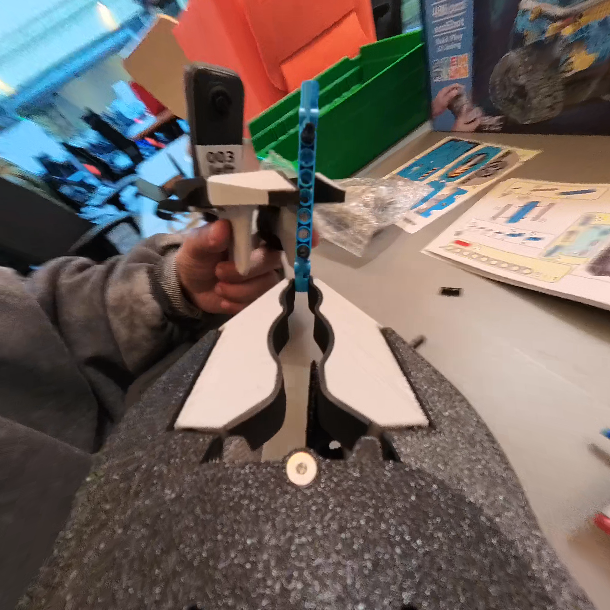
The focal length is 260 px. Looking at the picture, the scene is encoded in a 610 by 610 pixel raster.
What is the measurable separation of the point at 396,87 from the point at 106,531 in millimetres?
500

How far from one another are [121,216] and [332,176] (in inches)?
29.09

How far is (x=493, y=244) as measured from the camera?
0.229 meters

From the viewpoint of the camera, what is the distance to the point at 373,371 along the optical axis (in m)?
0.078

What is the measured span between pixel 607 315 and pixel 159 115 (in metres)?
3.074

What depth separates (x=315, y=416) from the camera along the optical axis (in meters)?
0.198

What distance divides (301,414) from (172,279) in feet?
0.592

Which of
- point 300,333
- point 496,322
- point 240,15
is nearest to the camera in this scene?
point 496,322

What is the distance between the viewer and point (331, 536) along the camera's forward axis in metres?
0.043

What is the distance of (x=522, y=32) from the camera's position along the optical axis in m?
0.252

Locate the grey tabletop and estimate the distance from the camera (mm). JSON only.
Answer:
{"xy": [495, 362], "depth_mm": 176}

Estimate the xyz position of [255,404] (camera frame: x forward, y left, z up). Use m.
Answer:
(0.068, 0.013, -0.027)

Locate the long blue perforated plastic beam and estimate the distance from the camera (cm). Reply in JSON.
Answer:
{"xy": [304, 184], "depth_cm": 11.5}

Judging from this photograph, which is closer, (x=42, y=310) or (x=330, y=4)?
(x=42, y=310)

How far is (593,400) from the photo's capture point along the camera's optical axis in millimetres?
145

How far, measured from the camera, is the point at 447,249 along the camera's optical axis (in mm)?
248

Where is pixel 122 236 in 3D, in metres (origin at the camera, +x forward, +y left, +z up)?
(1.581, 1.126, 0.421)

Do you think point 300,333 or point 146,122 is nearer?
point 300,333

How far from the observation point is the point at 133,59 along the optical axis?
0.794 metres
